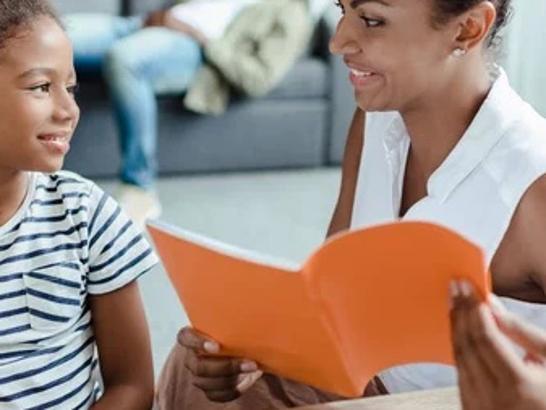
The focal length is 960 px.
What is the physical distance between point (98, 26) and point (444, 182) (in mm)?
2143

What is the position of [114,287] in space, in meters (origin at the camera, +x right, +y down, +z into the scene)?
(-0.18, 0.09, 1.09)

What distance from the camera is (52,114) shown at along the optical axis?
3.47 ft

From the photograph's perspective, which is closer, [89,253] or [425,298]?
[425,298]

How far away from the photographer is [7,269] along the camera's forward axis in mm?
1055

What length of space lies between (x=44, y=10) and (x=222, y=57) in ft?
6.09

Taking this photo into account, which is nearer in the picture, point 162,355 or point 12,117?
point 12,117

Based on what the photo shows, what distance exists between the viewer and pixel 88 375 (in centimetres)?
112

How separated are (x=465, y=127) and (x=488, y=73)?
76mm

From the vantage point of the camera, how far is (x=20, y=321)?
105 centimetres

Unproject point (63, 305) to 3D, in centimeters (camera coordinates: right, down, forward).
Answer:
(-23, 11, 107)

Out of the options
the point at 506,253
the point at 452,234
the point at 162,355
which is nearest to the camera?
the point at 452,234

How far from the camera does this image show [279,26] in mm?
2998

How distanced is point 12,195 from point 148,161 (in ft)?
5.76

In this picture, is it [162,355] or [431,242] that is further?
[162,355]

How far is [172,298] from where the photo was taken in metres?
2.40

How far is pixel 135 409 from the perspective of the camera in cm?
110

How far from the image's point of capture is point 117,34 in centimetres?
307

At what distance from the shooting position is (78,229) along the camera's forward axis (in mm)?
1089

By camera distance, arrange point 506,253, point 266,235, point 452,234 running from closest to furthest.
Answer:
point 452,234, point 506,253, point 266,235

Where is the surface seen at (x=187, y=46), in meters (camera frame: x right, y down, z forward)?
(-0.26, -0.49, 2.95)

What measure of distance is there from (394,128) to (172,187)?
1.85 m

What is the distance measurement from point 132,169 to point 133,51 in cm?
36
